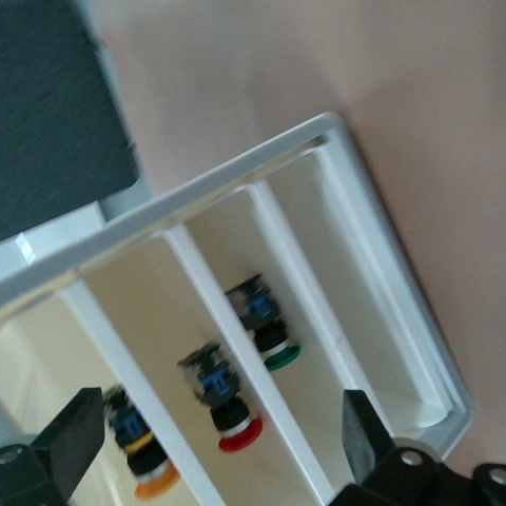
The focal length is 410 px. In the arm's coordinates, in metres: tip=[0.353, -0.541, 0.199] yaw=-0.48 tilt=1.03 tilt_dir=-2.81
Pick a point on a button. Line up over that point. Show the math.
Button: at (146, 468)
Spot straight below the gripper: (473, 203)
Offset right in the image ≈ -0.061 m
Offset up in the image ≈ -0.138 m
Image right, in the arm's axes = (cos(yaw), sin(yaw)) = (cos(-0.48), sin(-0.48)) = (0.887, -0.462)
Image up, in the arm's axes = (-sin(yaw), cos(yaw)) = (0.462, 0.887)
Move = offset right × image right + offset up × image up = -0.061 × (0.887, -0.462) + (-0.138) × (0.462, 0.887) = (-0.118, -0.094) m
New position = tip + move = (0.353, -0.541) + (-0.118, -0.094) = (0.235, -0.635) m
Distance to move = √((-0.118)² + (-0.094)²) = 0.151 m
Already lined up (within 0.02 m)? 0.151 ≥ 0.02, so no
